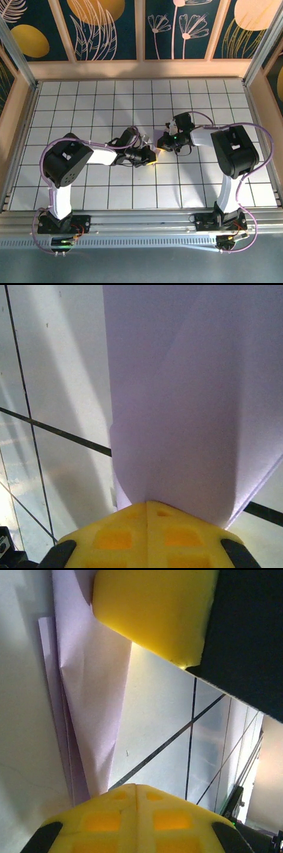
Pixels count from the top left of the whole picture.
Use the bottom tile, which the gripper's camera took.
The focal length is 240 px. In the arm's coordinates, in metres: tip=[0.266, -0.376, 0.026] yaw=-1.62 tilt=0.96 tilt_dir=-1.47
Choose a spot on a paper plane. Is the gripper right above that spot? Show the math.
Paper plane: at (91, 684)
Where the gripper would land: (104, 782)
Gap right in the picture ≈ -0.004 m
Gap up in the picture ≈ 0.043 m
Picture right, in the arm's axes = (cos(yaw), sin(yaw)) = (cos(-1.62), sin(-1.62)) = (-0.049, -0.999)
Picture up, in the arm's axes = (-sin(yaw), cos(yaw)) = (0.999, -0.049)
Move = gap right × picture right + gap up × picture up = -0.004 × (-0.049, -0.999) + 0.043 × (0.999, -0.049) = (0.043, 0.002) m
Goal = tip + move = (0.266, -0.376) + (0.043, 0.002) = (0.309, -0.374) m
Length of the move = √(0.043² + 0.002²) = 0.043 m
Lined up (within 0.02 m)? 0.043 ≥ 0.02, so no
